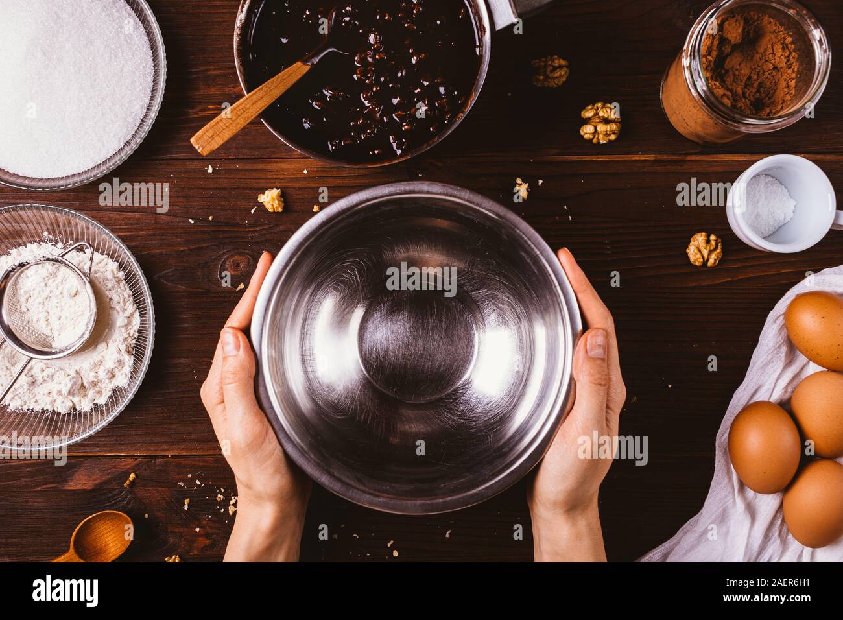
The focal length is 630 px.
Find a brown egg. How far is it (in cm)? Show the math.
Location: (764, 447)
Edges: (759, 401), (770, 491)
Size in the image = √((770 - 759)² + (491 - 401)²) = 91 px
Physical size ≈ 5.8 cm
Distance = focal length · physical size / size in the image = 630 · 5.8 / 91 = 40.2 cm
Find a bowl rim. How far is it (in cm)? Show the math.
Location: (554, 406)
Edges: (359, 191), (478, 502)
Size in the image = √((478 - 359)² + (502 - 191)²) = 333 px
Physical size ≈ 18.9 cm
Distance = focal length · physical size / size in the image = 630 · 18.9 / 333 = 35.8 cm
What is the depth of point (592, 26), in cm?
42.5
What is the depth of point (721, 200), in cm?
43.1
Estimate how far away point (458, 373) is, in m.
0.415
